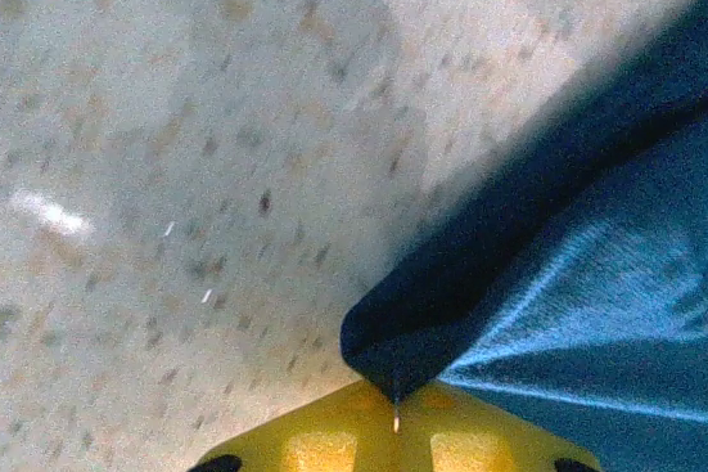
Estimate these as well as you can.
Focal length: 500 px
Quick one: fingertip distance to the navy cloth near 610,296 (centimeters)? 4.4 cm.
